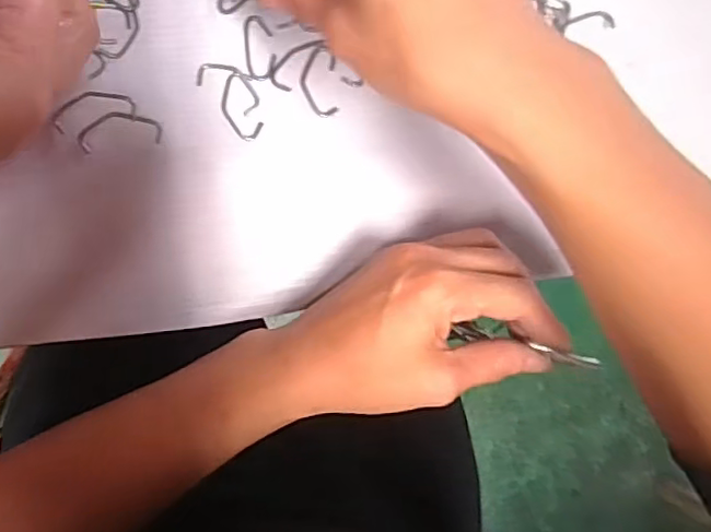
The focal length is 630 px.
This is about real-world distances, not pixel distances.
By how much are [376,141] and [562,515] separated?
1143 mm

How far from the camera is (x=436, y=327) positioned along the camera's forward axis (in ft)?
0.915

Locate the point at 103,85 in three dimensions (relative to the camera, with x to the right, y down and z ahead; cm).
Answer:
(-11.8, -8.6, 27.5)

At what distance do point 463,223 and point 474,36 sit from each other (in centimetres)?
14.4

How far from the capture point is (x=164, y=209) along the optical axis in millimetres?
292

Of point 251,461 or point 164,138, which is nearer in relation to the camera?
point 164,138

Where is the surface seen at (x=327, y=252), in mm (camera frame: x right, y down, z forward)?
(-16, -8, 324)

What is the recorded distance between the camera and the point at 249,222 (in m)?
0.311

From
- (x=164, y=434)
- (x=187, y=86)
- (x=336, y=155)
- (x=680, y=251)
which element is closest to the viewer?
(x=680, y=251)

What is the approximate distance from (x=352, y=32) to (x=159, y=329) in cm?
16.6

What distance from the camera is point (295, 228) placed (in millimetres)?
319

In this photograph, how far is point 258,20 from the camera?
0.989ft

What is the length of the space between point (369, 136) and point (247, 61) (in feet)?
0.236

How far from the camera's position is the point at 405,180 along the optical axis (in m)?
0.333

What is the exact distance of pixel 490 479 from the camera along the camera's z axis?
1323mm

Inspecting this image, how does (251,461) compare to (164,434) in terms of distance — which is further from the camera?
(251,461)

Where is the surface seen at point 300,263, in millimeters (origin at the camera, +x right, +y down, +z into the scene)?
(-30, -2, 322)

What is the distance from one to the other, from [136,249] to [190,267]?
2.9cm

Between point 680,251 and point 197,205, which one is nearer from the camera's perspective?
point 680,251

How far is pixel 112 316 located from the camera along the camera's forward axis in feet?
0.942

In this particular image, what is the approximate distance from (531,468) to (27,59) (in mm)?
1277

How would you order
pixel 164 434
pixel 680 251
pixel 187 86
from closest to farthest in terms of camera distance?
1. pixel 680 251
2. pixel 164 434
3. pixel 187 86

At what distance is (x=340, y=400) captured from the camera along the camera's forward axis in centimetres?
28.3
